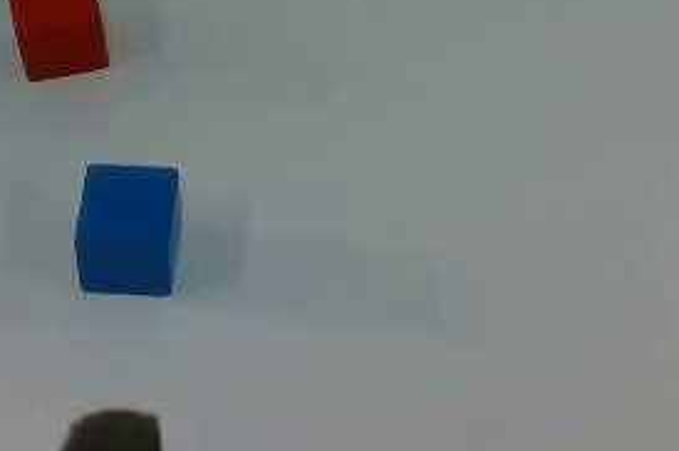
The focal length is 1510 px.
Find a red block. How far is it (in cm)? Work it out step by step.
Location: (55, 6)
Endpoints: (13, 26), (101, 9)
Span in pixels = √((101 − 13)² + (26 − 9)²) = 90 px
True span ≈ 2.9 cm
Distance from the camera = focal length × true span / span in pixels = 1510 × 2.9 / 90 = 48.7 cm
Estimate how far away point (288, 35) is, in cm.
52.8
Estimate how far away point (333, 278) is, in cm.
46.1
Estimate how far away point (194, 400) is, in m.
0.436
